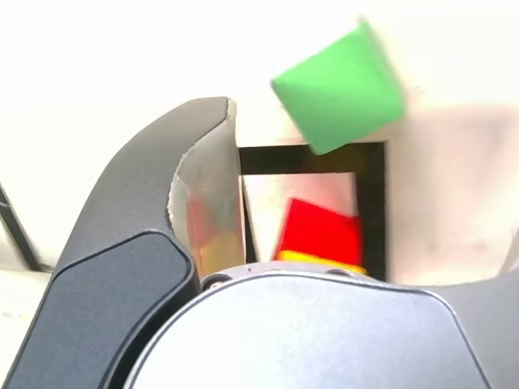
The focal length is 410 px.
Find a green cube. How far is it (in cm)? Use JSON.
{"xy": [343, 92], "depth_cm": 16.1}
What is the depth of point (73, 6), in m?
0.219
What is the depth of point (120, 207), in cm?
8.0
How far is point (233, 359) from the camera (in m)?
0.052
